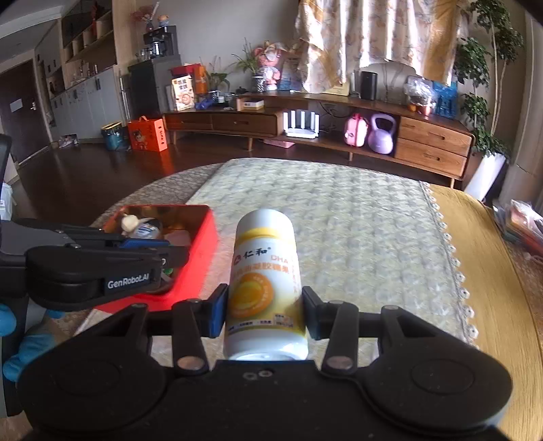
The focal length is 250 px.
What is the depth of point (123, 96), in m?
2.12
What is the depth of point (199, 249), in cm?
32.8
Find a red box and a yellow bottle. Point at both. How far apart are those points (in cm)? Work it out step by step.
Red box: pixel (148, 135), depth ≈ 208.3 cm
Yellow bottle: pixel (264, 316), depth ≈ 10.8 cm
Offset across the image ≈ 146.0 cm
Depth offset = 208.3 − 10.8 = 197.5 cm
Total distance = √(offset across the image² + depth offset²) = √(146.0² + 197.5²) = 245.6 cm
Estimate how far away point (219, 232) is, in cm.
43.2
